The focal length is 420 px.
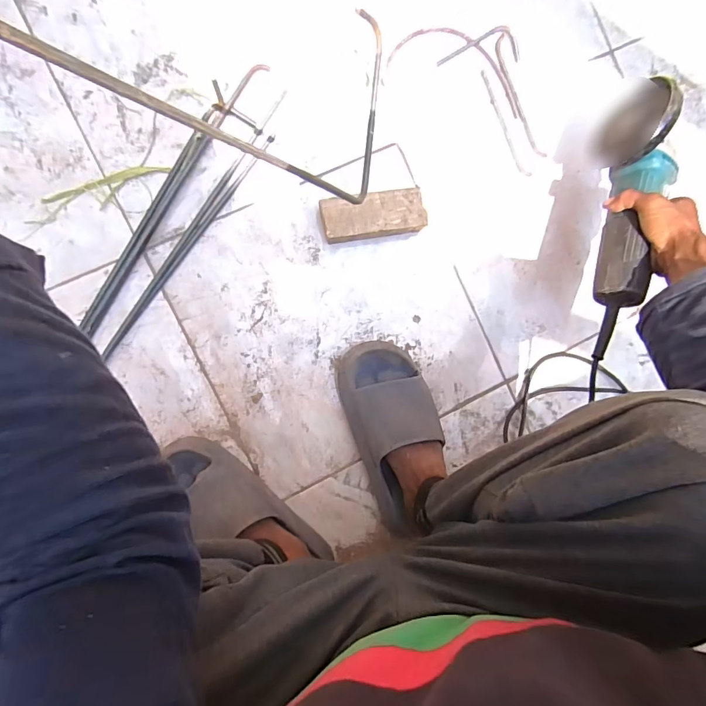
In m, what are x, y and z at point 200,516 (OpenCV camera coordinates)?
(-0.189, 0.202, 0.521)

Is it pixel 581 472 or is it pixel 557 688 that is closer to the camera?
pixel 557 688

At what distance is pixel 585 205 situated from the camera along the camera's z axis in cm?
68.1

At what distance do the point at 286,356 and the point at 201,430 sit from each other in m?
0.158

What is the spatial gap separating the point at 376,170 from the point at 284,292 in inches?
8.80

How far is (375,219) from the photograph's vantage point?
58.6 centimetres

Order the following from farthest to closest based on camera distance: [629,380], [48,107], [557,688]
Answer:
1. [629,380]
2. [48,107]
3. [557,688]

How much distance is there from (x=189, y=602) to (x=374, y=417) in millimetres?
353

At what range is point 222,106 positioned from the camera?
0.582m

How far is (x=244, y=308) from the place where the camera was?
0.600m

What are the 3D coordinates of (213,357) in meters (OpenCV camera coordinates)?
(-0.197, 0.006, 0.595)

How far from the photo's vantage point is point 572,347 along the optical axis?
0.671m

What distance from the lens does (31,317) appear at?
0.196 metres

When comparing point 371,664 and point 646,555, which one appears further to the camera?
point 371,664

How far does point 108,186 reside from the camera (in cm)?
56.8

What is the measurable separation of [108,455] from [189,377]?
15.11 inches

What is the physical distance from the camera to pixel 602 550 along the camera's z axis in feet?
0.866

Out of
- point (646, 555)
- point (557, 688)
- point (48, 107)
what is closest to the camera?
point (557, 688)

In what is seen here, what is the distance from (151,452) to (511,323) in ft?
1.857

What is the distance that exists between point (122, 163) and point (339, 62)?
333 millimetres

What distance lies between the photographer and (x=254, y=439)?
1.983 ft

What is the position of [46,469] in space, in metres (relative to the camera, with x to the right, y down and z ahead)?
(-0.146, 0.056, 0.200)
